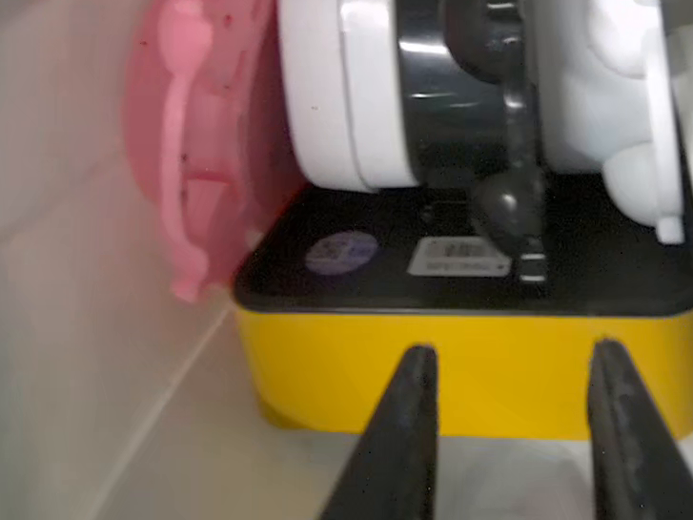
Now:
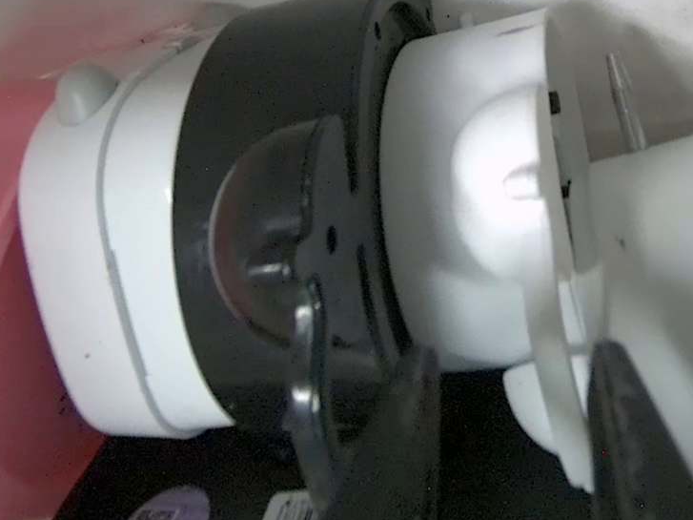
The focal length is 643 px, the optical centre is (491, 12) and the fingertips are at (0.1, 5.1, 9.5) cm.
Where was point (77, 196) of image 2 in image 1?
out of view
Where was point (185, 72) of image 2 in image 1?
out of view
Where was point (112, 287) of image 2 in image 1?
[340, 59]
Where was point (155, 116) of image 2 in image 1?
out of view
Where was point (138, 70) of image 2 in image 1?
out of view
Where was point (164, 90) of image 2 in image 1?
out of view
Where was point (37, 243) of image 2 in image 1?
[288, 23]
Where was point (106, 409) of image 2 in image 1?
[318, 154]
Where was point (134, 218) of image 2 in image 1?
[363, 12]
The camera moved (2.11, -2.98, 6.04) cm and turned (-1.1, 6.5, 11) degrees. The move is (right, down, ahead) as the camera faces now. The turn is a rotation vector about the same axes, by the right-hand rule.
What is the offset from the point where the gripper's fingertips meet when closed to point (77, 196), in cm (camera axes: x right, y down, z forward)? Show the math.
Match in image 1: out of view, so can't triangulate
Depth by eye ≈ 14.2 cm
Right of the camera ≈ -9.2 cm
Down from the camera ≈ 3.8 cm
Offset = (right, down, depth) - fingertips = (-9.2, 3.8, 14.2) - (0.1, 5.1, 9.5) = (-9.3, -1.3, 4.7) cm
Would closing now pinch that exact spot? no
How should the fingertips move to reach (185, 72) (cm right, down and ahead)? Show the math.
Match in image 1: out of view, so can't triangulate
Depth by eye ≈ 14.7 cm
Right of the camera = (x - centre x) * depth / focal length = (185 - 491) * 14.7 / 643 = -7.0 cm
Down from the camera = (y - centre y) * depth / focal length = (72 - 12) * 14.7 / 643 = 1.4 cm
Offset = (right, down, depth) - fingertips = (-7.0, 1.4, 14.7) - (0.1, 5.1, 9.5) = (-7.1, -3.7, 5.2) cm
Would closing now pinch that exact spot? no
